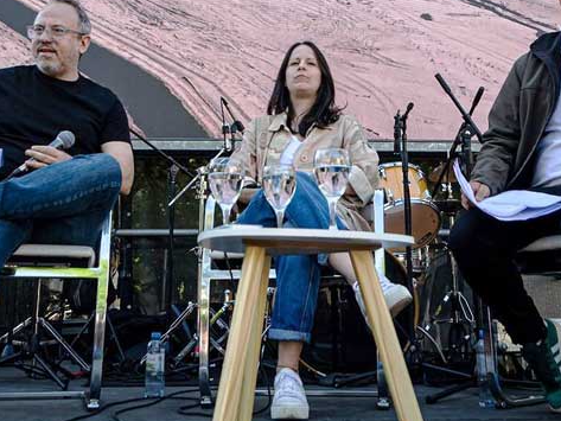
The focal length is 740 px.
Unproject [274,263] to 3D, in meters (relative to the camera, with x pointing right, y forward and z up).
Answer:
(-0.02, 2.39, -0.17)

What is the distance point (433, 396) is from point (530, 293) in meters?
0.94

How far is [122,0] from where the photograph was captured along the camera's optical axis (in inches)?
173

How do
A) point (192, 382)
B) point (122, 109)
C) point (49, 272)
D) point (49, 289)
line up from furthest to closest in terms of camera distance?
point (49, 289), point (192, 382), point (122, 109), point (49, 272)

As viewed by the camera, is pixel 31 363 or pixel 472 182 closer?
pixel 472 182

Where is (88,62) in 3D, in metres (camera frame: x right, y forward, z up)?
(-1.13, 4.32, 0.87)

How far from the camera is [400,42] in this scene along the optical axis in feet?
14.4

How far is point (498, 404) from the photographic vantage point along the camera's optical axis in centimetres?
205

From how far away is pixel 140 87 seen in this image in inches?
169

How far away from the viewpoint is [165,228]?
4613mm

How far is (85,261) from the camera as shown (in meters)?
2.09

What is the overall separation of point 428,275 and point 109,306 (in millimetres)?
1746

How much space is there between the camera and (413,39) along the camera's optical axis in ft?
14.4

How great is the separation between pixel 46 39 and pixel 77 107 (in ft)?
0.78

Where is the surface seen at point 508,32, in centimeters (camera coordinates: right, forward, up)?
(138, 441, 108)

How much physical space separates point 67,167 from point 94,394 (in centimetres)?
62

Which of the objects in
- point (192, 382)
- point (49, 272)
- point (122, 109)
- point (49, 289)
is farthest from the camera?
point (49, 289)

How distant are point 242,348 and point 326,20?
3.42 m

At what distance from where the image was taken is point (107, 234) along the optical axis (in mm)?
2142

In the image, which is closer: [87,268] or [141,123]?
[87,268]

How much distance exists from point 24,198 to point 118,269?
264 cm

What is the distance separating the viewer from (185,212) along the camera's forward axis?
467 centimetres
